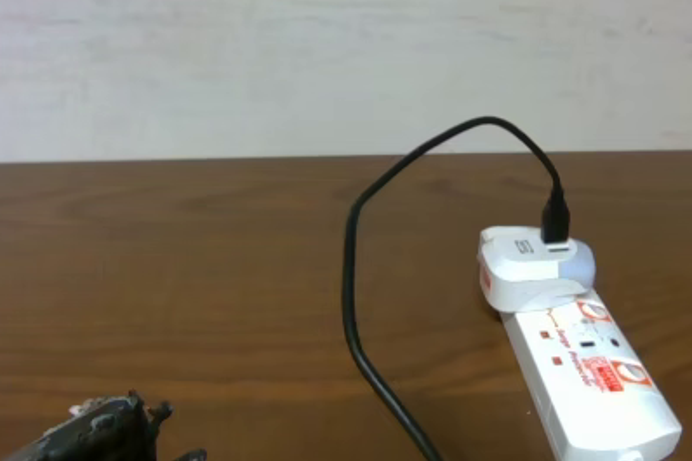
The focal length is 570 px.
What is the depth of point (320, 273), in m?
0.42
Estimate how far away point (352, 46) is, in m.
0.55
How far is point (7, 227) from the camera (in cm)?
46.6
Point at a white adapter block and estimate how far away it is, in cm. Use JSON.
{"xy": [609, 420], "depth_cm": 27.0}
